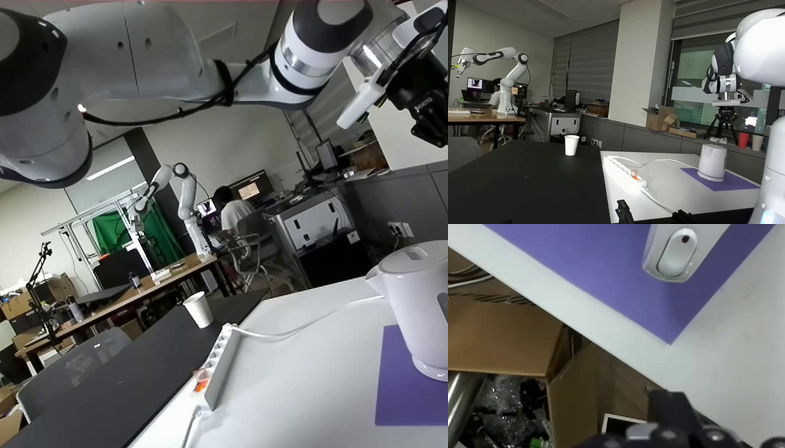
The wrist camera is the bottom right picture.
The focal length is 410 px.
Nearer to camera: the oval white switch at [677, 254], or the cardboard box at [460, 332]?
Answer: oval white switch
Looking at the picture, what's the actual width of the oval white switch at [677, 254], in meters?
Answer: 0.016
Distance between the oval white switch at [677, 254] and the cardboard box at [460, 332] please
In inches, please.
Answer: 29.4
